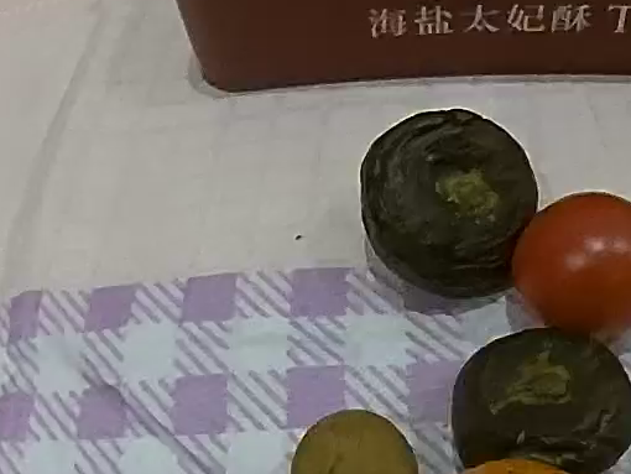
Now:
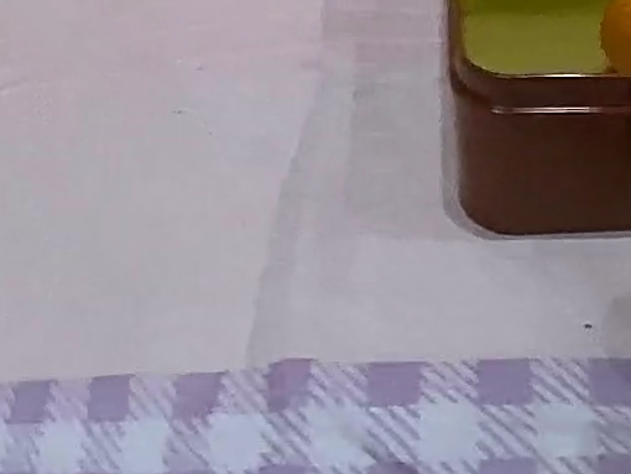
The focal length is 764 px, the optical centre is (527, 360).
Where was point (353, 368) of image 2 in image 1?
[78, 296]
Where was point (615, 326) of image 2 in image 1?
[328, 234]
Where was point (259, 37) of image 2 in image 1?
out of view
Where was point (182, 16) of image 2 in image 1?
out of view
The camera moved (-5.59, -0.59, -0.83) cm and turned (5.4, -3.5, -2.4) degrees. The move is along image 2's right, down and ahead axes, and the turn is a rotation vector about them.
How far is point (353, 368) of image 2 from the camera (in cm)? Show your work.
Match in image 1: (78, 296)
Lens distortion: too large to triangulate
Estimated depth: about 17.5 cm
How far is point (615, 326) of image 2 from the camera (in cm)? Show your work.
Match in image 1: (328, 234)
Lens distortion: too large to triangulate
Estimated depth: about 18.3 cm
